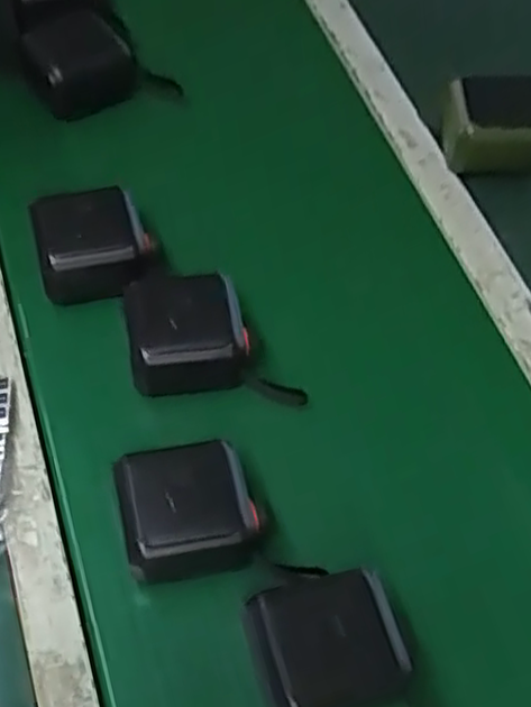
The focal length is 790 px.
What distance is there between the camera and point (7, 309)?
2.278ft

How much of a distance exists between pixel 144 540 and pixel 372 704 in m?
0.185

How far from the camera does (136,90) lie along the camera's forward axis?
2.858ft

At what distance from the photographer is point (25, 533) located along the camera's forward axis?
56.0cm

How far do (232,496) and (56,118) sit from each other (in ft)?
1.661

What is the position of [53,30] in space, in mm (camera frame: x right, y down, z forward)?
(-212, -309, 834)

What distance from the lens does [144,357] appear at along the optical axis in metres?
0.619

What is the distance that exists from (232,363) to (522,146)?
34.7 centimetres

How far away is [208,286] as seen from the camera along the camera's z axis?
0.657 meters

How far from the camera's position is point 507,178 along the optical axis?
0.802 metres

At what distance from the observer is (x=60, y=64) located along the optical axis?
859 mm

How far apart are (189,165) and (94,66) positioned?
136mm

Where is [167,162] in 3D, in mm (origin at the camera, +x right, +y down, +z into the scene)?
(-110, -202, 913)

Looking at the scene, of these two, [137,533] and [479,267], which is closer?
[137,533]

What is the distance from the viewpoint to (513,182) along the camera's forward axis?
800 millimetres

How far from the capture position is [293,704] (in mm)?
467

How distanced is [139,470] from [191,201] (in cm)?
46.4

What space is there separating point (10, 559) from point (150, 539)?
0.364 ft

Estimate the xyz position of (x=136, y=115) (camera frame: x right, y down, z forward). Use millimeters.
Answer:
(-139, -244, 885)
